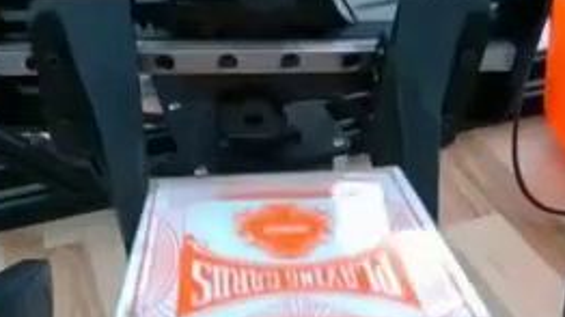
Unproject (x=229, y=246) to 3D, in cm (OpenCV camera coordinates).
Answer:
(-1.1, 1.8, 14.3)

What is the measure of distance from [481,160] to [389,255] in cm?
42.8

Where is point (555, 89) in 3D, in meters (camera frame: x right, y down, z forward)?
(0.198, -0.050, 0.522)

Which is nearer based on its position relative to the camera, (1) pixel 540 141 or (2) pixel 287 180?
(2) pixel 287 180

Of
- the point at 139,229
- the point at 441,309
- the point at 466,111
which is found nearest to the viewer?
the point at 441,309

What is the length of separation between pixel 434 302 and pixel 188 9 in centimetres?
13.0

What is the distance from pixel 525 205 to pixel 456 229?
2.24 inches

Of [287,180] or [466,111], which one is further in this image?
[466,111]

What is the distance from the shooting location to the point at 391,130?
0.200 metres

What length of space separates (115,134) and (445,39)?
0.317 ft

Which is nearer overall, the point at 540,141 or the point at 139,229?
the point at 139,229

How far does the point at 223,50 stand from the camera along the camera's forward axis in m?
0.221

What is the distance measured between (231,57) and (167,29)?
0.022 meters

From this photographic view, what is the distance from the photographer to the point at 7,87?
0.728 feet

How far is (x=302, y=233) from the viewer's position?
0.488 ft

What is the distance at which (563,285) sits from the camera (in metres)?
0.430

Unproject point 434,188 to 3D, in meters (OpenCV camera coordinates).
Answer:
(0.039, 0.008, 0.181)

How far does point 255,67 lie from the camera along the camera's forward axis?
226 millimetres

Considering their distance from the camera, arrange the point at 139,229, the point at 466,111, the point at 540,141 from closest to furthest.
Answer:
the point at 139,229 → the point at 466,111 → the point at 540,141

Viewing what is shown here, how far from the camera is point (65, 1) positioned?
191 millimetres

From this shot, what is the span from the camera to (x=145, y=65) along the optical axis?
220 mm

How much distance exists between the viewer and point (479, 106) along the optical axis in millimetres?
252

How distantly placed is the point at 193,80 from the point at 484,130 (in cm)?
40.5
